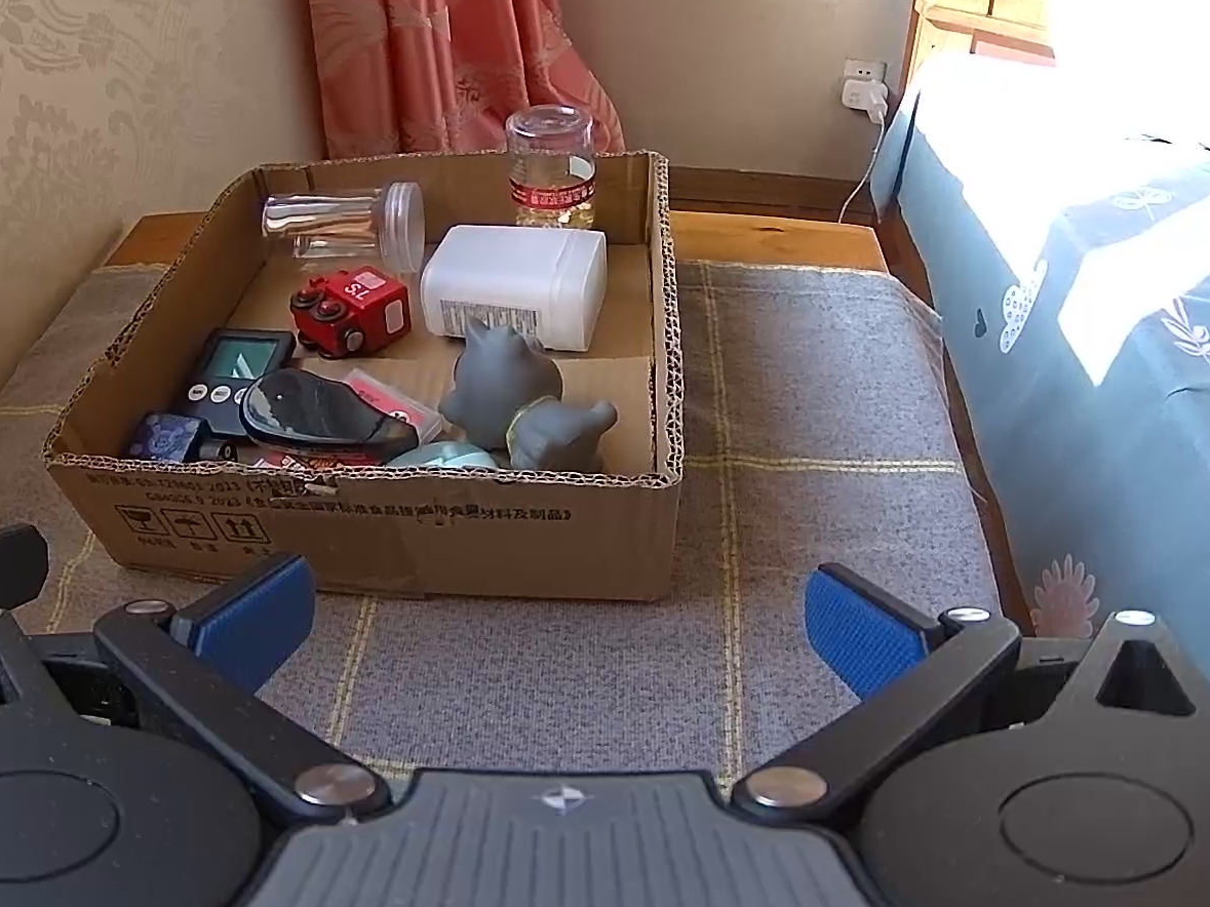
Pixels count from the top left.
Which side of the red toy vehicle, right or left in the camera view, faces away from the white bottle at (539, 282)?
left
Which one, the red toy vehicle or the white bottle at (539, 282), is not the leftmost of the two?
the white bottle
